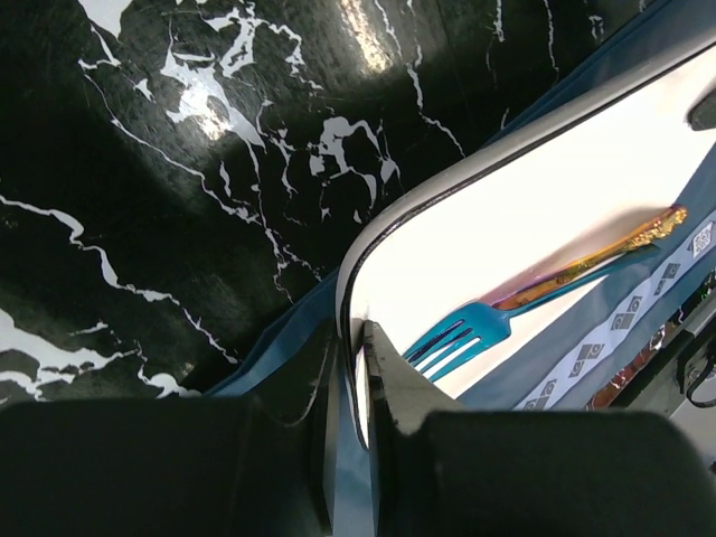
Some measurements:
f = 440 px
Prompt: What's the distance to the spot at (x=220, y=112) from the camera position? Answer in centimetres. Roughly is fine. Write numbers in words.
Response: fourteen centimetres

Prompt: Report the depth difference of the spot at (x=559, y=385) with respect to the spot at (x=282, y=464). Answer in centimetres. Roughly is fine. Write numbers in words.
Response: twenty-nine centimetres

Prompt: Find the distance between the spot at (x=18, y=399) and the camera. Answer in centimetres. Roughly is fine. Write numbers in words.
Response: fifteen centimetres

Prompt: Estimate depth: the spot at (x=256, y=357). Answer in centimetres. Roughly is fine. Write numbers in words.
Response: eighteen centimetres

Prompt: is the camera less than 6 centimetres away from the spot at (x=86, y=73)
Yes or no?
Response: no

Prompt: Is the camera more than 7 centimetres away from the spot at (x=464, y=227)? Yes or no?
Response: yes

